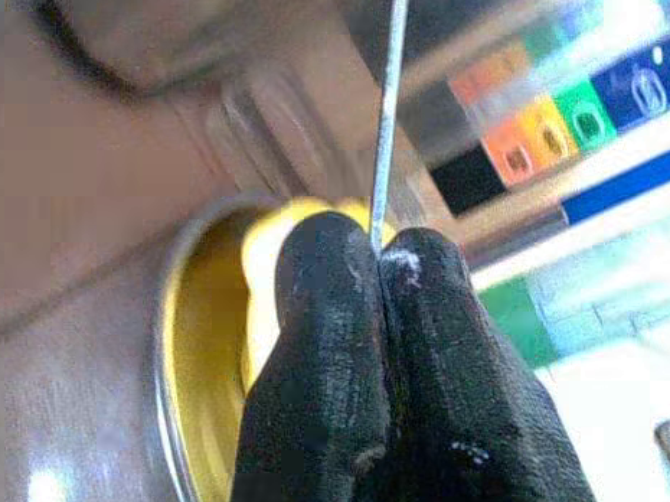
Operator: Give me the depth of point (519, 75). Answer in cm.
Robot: About 27.8 centimetres from the camera.
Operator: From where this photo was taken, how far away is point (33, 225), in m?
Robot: About 0.160 metres from the camera.
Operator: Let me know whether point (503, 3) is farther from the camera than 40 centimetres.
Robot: no
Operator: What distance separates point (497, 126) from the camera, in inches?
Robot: 11.4 inches or so.
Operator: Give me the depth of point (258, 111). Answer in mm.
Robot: 263 millimetres from the camera.
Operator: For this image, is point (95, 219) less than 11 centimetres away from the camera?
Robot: no
